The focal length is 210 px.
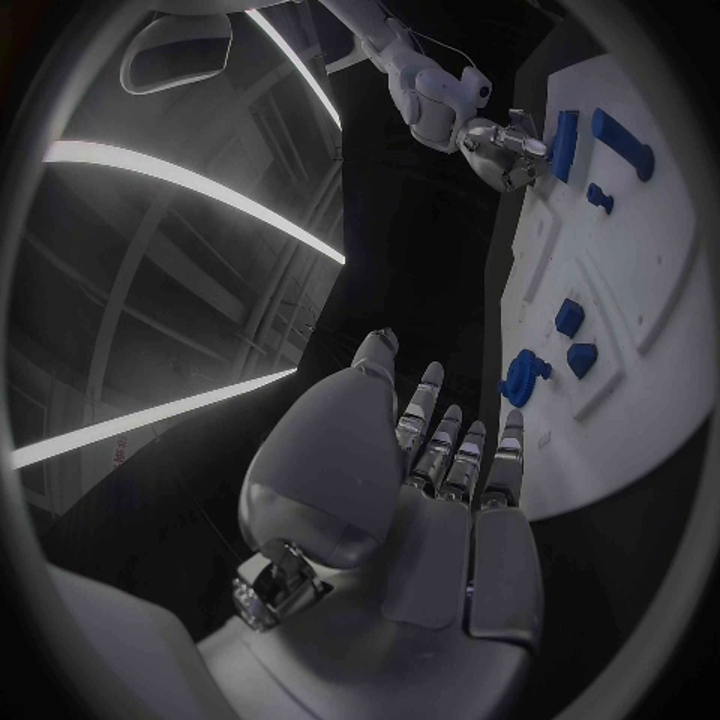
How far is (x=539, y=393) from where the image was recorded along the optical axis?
15.7cm

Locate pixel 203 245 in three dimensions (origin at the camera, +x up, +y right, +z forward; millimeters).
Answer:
(1035, -1789, 1733)

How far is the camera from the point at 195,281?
175.6 centimetres

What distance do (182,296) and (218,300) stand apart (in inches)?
17.65

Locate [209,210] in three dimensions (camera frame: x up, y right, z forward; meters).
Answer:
(1.345, -1.722, 1.665)

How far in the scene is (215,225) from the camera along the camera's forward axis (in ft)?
5.844

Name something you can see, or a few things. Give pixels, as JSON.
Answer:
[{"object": "cylinders", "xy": [564, 143]}]

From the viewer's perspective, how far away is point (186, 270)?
5.339 ft

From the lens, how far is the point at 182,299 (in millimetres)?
1695

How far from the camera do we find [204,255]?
1.785 m

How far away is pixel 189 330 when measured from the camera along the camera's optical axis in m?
1.860

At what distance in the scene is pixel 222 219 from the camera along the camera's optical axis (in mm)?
1836
